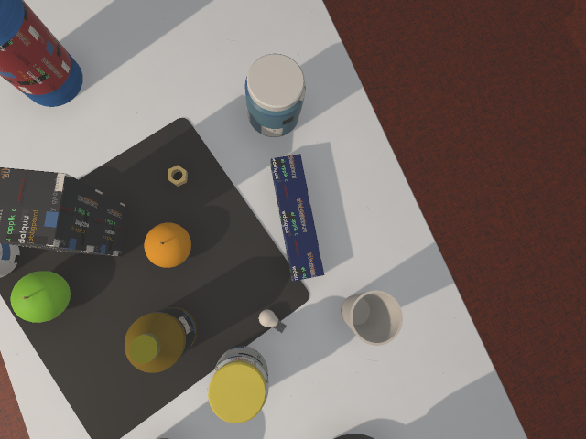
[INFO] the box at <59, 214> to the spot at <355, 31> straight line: 136.8 cm
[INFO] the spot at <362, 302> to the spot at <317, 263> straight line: 9.7 cm
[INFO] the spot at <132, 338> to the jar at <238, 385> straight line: 13.3 cm
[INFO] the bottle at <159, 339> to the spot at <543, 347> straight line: 138.9 cm
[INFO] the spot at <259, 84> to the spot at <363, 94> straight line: 20.3 cm
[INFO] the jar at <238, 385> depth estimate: 47.1 cm
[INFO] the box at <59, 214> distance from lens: 39.6 cm
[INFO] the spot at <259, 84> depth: 52.4 cm
